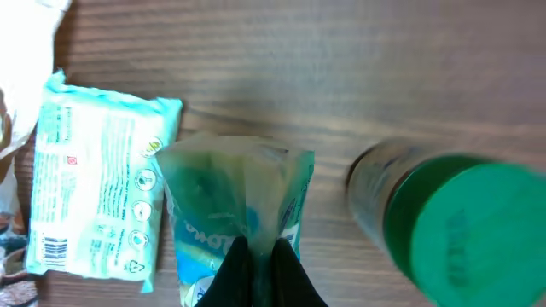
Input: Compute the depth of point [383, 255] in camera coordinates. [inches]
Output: 7.7 in
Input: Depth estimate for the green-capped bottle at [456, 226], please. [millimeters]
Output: 106 mm
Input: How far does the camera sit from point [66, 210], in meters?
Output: 0.158 m
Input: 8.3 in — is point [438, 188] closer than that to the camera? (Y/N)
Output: Y
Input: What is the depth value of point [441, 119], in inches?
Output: 7.3 in
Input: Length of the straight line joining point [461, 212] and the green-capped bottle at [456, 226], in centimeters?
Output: 0.6 cm
